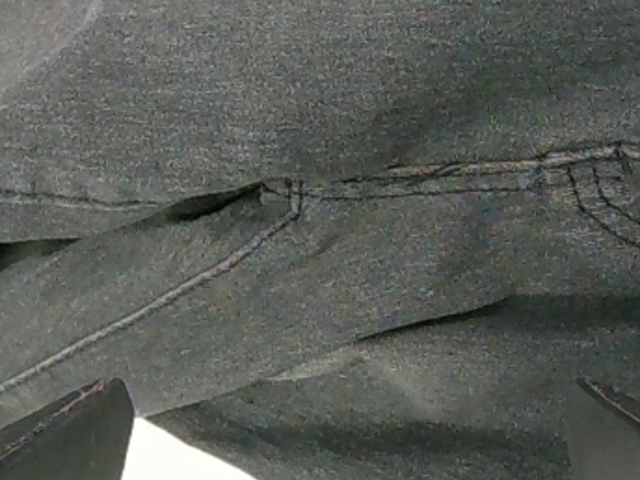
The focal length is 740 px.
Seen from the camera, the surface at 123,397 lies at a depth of 0.147 m.
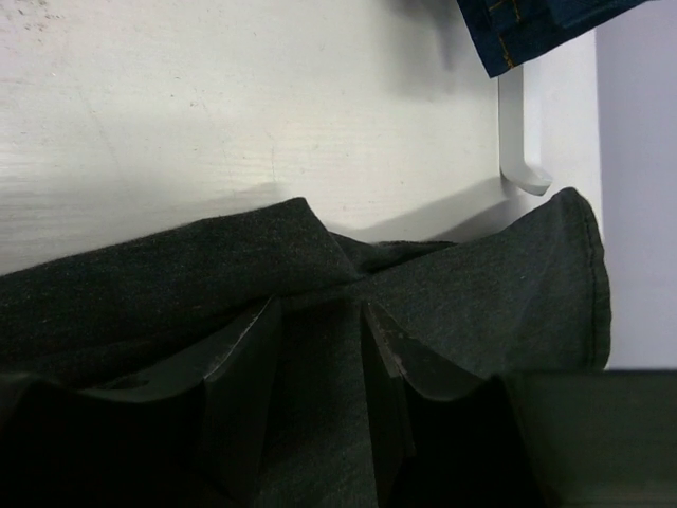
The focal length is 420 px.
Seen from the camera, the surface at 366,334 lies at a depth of 0.133 m.
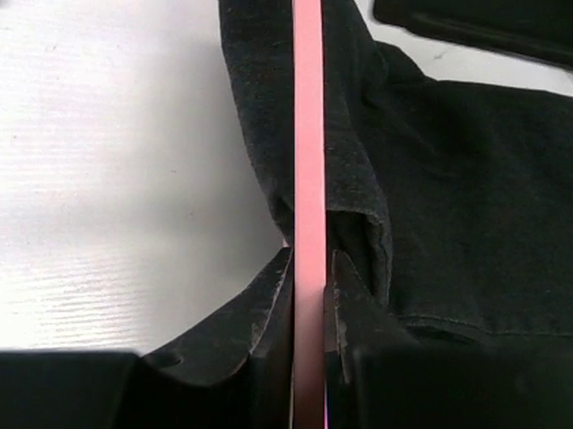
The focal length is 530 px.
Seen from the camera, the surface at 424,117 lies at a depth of 0.357 m.
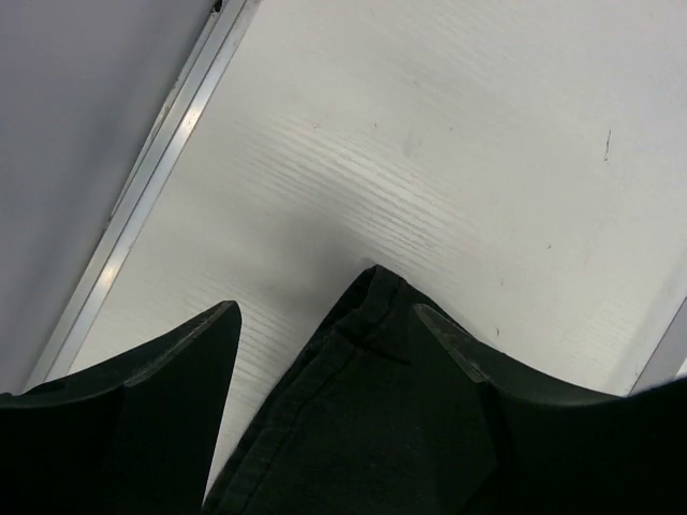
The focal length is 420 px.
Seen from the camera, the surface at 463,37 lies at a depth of 0.212 m.
